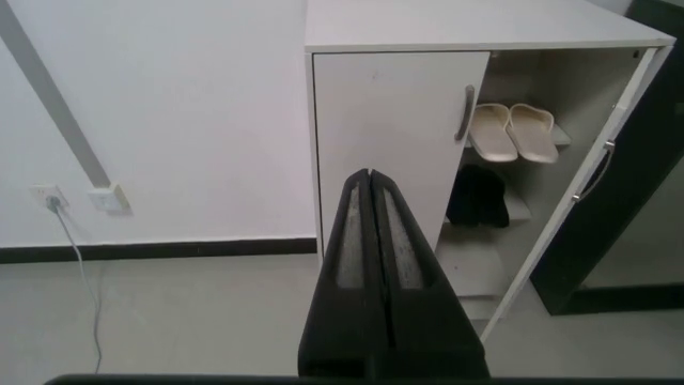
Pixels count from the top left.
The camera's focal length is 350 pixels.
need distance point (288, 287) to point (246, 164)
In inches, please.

16.6 inches

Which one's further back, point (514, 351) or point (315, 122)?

point (514, 351)

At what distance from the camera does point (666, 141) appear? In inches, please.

25.4 inches

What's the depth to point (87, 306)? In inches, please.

41.8 inches

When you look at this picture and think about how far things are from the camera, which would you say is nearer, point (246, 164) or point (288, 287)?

point (246, 164)

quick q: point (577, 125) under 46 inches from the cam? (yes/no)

yes

